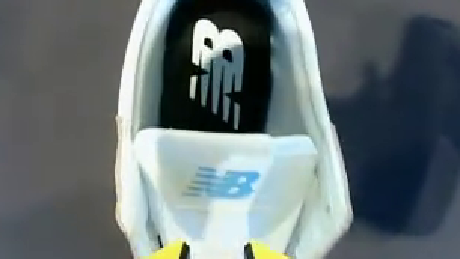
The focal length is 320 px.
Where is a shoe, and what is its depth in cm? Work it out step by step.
Pixel: (230, 154)
Edges: (116, 179), (334, 129)
Span in the image = sqrt((334 - 116)^2 + (179 - 129)^2) = 224 px
Actual span ≈ 8.9 cm
Distance = focal length * actual span / span in the image = 320 * 8.9 / 224 = 12.7 cm
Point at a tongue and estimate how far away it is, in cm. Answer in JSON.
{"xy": [225, 191], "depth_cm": 12.0}
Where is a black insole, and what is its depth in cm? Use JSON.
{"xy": [216, 91], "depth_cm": 17.3}
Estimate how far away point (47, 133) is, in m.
0.217
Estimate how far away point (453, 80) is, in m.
0.214
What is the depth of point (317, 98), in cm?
12.6
